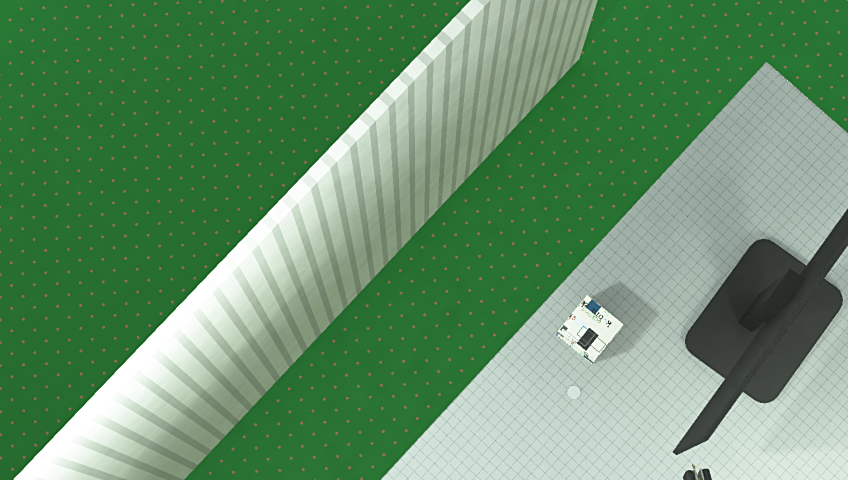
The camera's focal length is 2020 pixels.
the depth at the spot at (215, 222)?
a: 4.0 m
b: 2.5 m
a

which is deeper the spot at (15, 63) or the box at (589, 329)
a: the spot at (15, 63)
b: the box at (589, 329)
a

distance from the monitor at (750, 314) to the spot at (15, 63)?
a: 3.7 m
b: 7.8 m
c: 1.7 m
c

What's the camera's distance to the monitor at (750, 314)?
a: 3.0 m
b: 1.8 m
a

